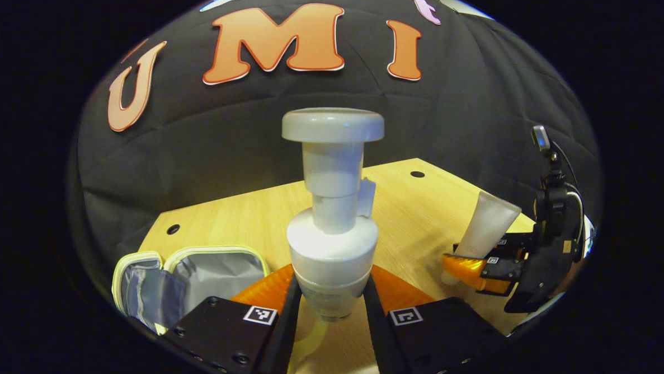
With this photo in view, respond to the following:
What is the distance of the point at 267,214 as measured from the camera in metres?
0.474

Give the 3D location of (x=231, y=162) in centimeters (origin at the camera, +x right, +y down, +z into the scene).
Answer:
(-32.0, -8.9, 50.1)

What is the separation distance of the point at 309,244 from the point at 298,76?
0.527m

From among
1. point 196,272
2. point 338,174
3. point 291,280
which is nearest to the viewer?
point 338,174

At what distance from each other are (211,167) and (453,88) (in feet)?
3.685

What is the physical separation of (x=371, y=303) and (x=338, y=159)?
9.1 cm

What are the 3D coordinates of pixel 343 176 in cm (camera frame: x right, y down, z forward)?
(0.5, -0.5, 7.2)

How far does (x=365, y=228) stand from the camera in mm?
90

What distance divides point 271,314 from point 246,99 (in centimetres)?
53.5

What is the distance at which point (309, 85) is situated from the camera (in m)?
0.444

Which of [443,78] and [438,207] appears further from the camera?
[443,78]

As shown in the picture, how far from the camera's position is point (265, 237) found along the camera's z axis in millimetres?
390

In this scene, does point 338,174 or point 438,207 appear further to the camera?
point 438,207

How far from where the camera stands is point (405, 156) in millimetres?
737

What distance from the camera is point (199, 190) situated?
50.7 centimetres

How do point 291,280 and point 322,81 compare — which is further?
point 322,81

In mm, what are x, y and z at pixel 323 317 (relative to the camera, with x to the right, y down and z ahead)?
(-8, 131, 119)

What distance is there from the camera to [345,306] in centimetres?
10.5

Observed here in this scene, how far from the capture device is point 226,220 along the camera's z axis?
45.9 centimetres

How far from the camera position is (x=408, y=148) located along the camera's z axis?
71.9 cm

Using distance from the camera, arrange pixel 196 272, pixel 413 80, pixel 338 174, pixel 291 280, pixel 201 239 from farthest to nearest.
pixel 413 80 → pixel 201 239 → pixel 196 272 → pixel 291 280 → pixel 338 174

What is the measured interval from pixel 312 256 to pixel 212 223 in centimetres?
51.7

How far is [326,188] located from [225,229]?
47.3 centimetres
